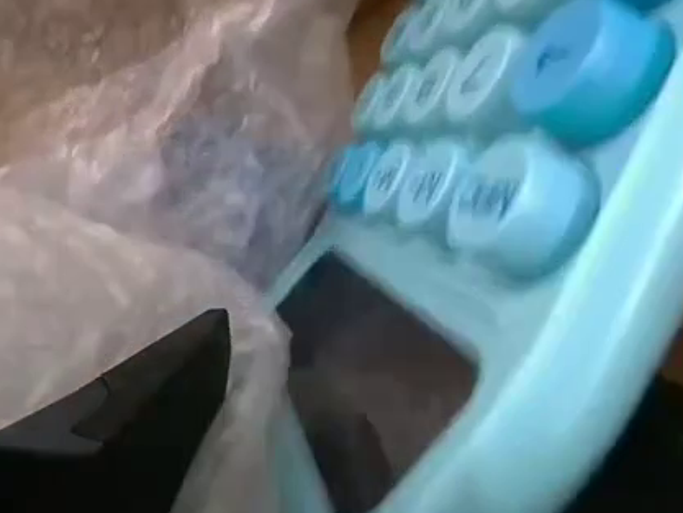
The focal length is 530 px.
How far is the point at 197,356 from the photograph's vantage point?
8.2cm

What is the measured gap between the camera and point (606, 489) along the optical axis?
0.238 feet

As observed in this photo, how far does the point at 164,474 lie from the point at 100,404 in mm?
13

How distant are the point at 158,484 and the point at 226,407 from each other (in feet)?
0.085

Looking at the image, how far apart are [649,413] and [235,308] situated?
0.075m

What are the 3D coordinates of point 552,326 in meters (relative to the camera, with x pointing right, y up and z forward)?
(0.022, -0.007, 0.058)

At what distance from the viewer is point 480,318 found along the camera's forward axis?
6.8 cm

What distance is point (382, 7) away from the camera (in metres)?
0.181

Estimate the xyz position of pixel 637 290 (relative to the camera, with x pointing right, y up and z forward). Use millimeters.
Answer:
(29, -3, 54)

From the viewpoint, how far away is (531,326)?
0.060 metres

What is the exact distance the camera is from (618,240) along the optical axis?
0.184 feet

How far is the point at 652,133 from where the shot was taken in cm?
5.7

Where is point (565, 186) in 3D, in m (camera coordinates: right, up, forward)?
(0.025, 0.008, 0.060)

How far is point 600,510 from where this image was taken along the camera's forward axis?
0.242ft

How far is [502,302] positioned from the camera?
0.065 metres

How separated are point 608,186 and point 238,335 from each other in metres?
0.071
